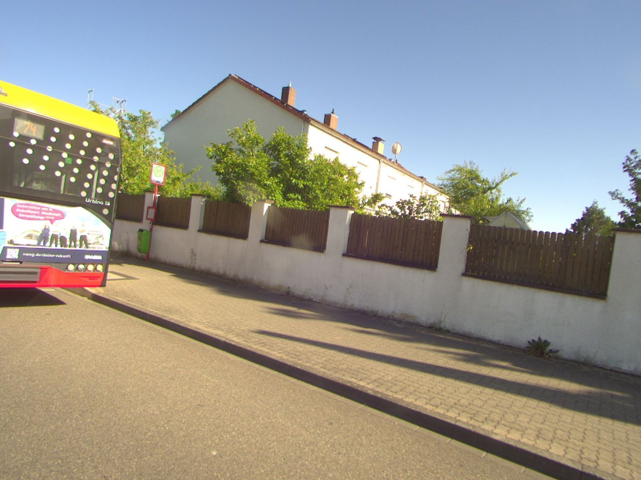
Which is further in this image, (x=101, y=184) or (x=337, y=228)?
(x=337, y=228)

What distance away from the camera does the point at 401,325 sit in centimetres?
738

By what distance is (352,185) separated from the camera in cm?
1400

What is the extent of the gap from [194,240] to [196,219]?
1.91 feet

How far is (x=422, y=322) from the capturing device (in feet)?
24.2

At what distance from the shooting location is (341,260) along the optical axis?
8.62 meters

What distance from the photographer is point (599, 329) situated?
5.64 m

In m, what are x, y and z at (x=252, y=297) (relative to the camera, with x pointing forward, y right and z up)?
(8.89, -1.51, -1.24)

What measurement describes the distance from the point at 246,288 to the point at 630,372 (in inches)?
310

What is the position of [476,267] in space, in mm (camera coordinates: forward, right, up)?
(6939, 2804, -466)

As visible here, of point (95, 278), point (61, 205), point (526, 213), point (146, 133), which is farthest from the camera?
point (146, 133)

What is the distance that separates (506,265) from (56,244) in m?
6.97

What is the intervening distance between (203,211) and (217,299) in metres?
4.21

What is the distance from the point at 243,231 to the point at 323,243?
9.01 feet

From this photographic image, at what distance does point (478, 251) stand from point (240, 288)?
18.7 feet

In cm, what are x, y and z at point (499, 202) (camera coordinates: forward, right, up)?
(1602, 746, 152)

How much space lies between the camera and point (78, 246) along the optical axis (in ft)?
19.8

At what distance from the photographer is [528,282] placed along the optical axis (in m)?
6.38

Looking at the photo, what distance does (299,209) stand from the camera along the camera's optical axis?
35.7 ft

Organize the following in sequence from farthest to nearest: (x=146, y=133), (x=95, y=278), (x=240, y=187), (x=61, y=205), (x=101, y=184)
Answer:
(x=146, y=133) > (x=240, y=187) > (x=101, y=184) > (x=95, y=278) > (x=61, y=205)

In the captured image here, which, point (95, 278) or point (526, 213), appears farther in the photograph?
point (526, 213)

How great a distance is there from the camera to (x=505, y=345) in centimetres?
641

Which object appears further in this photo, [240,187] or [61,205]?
[240,187]
